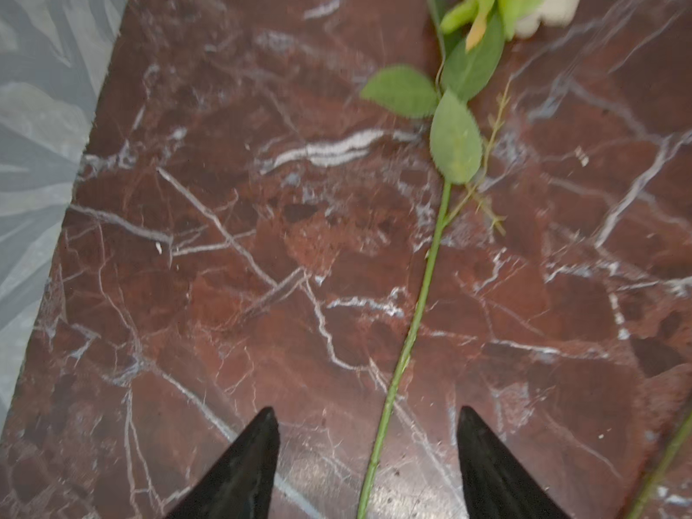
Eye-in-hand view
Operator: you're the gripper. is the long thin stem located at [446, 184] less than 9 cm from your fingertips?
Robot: no
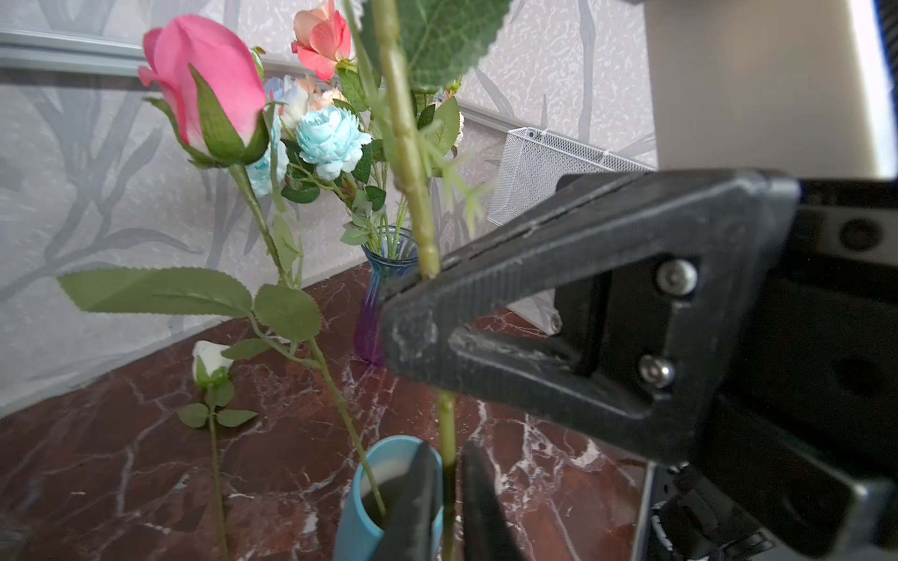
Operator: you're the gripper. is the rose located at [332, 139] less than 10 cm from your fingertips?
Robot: no
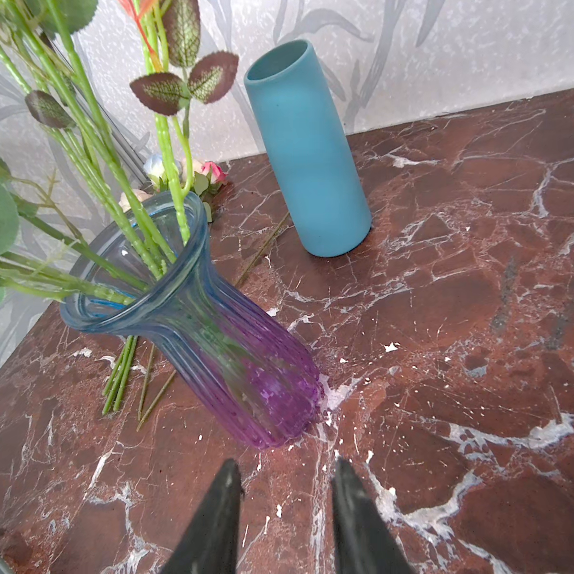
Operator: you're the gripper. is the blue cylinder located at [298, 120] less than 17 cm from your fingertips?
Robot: no
